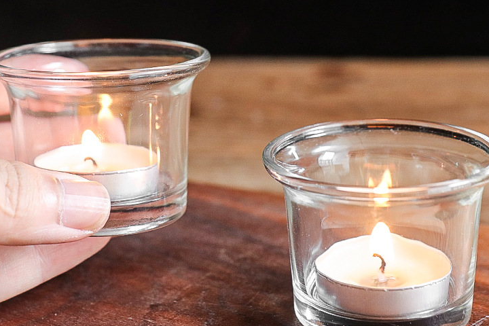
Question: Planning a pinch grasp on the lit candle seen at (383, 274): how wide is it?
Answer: Best guess: 3.7 centimetres.

